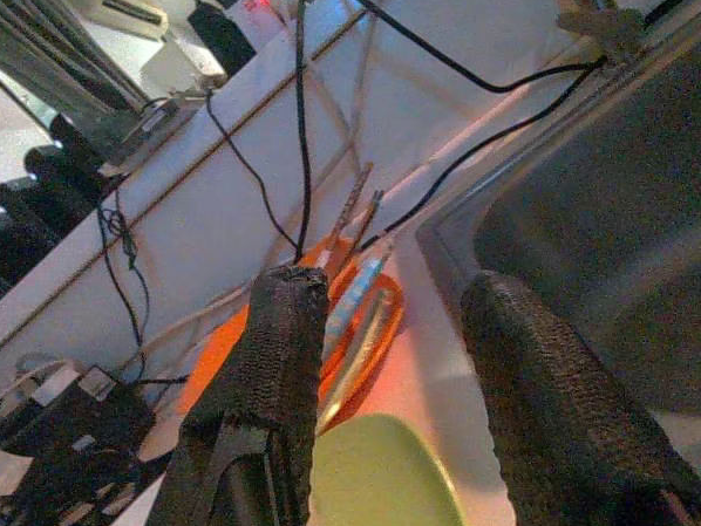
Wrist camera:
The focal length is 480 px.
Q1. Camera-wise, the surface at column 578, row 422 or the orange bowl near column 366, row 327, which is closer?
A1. The surface at column 578, row 422, it seems.

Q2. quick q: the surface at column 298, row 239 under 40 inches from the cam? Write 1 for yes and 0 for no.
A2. 1

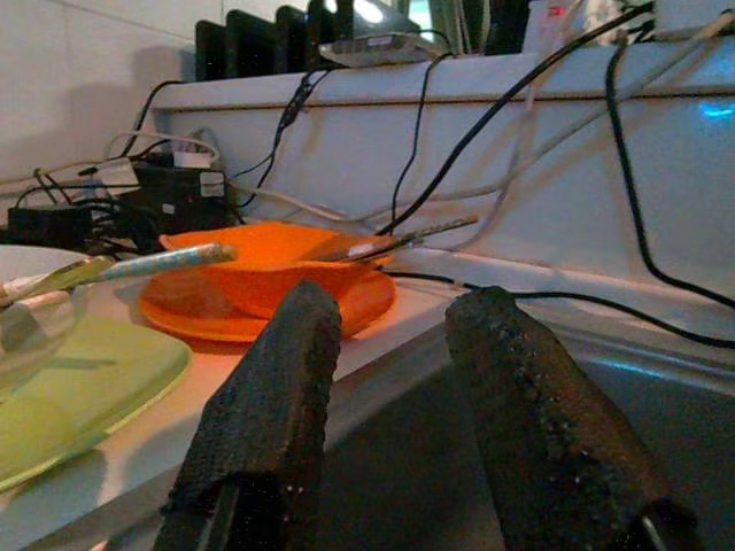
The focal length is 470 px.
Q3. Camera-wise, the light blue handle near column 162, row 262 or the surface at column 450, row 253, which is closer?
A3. The light blue handle near column 162, row 262, it seems.

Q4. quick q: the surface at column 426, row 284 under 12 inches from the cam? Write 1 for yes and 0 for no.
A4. 0

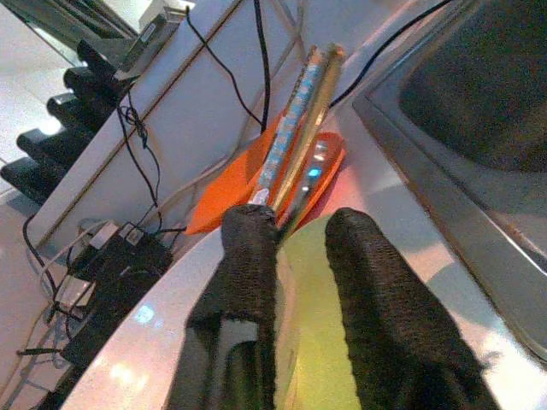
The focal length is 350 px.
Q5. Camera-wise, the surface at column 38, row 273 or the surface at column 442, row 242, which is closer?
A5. The surface at column 442, row 242, it seems.

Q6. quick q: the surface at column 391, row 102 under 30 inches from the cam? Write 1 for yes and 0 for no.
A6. 1

